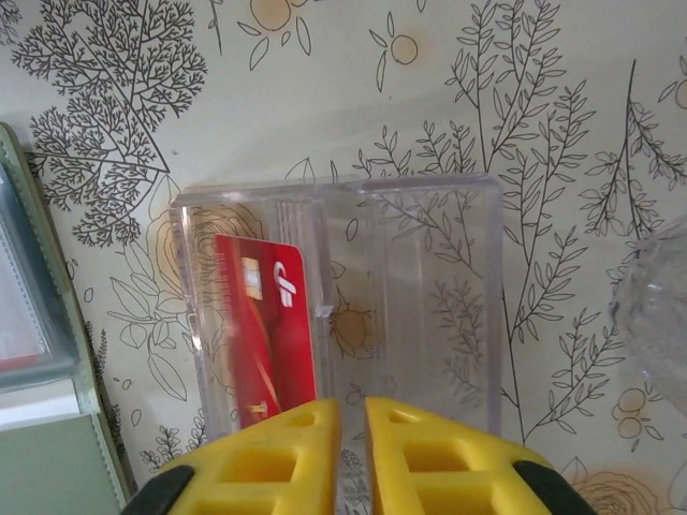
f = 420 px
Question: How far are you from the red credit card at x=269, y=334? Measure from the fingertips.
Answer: Roughly 3.4 centimeters.

